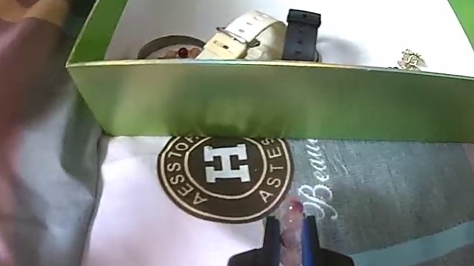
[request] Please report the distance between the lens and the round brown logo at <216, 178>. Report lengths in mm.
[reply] 201 millimetres
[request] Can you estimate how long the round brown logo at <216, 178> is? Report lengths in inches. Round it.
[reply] 3 inches
